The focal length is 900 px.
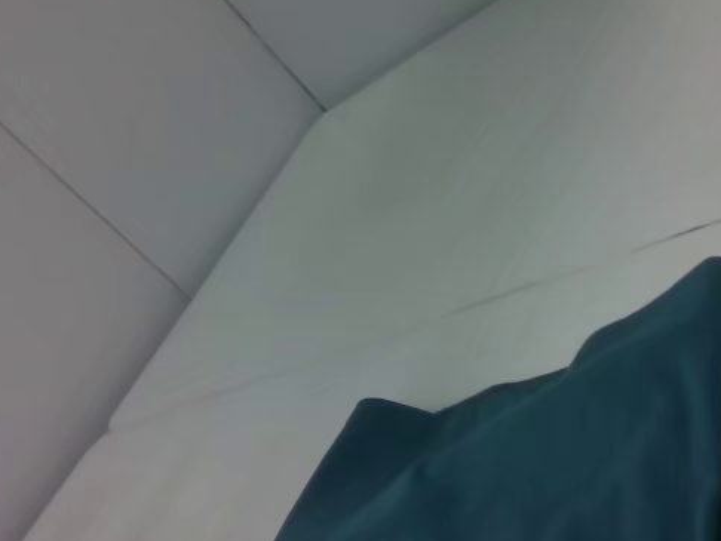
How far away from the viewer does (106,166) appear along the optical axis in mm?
1116

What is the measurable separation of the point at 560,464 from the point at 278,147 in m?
0.957

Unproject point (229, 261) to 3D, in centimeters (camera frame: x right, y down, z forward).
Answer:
(-16.7, -1.1, 114.3)

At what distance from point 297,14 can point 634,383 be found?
948 millimetres

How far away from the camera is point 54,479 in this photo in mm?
983

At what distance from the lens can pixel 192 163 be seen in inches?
47.27

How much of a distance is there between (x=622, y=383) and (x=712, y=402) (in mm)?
55

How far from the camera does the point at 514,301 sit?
0.565 metres

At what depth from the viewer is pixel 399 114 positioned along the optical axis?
106.7cm

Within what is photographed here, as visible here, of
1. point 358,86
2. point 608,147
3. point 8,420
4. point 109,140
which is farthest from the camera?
point 358,86

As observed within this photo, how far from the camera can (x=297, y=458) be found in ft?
2.028

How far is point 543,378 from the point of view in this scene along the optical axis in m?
0.479

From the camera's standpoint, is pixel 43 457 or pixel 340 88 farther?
pixel 340 88

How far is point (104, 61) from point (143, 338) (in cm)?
36.0

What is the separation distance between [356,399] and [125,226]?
591 mm

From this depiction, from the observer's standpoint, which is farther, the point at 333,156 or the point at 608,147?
the point at 333,156

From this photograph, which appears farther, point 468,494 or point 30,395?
point 30,395

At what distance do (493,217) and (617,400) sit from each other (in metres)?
0.285

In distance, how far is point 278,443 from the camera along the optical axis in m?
0.657

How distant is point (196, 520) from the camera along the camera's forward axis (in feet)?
2.164

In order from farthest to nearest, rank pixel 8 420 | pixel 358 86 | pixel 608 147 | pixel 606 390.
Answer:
1. pixel 358 86
2. pixel 8 420
3. pixel 608 147
4. pixel 606 390

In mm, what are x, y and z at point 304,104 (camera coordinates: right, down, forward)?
(-84, -250, 1345)

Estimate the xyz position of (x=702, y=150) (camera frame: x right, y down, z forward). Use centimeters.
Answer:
(20.3, -7.2, 53.8)
